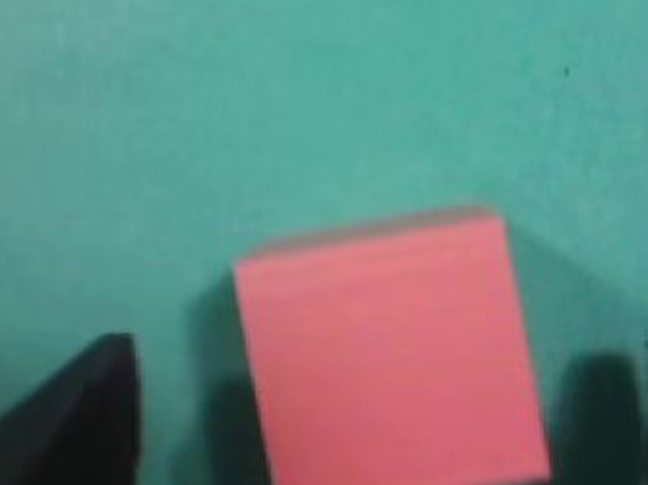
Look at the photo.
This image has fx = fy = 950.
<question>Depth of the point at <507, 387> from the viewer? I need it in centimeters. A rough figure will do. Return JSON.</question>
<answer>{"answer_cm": 11}</answer>
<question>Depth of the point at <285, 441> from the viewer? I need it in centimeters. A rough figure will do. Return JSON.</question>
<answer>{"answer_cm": 11}</answer>
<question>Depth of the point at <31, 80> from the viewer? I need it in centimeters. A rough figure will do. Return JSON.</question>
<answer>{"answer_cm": 14}</answer>
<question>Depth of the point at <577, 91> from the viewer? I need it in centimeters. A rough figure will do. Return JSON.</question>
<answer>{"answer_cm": 13}</answer>
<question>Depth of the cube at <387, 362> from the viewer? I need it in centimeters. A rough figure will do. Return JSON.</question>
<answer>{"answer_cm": 11}</answer>
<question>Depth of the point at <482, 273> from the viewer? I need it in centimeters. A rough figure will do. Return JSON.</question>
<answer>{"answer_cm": 11}</answer>
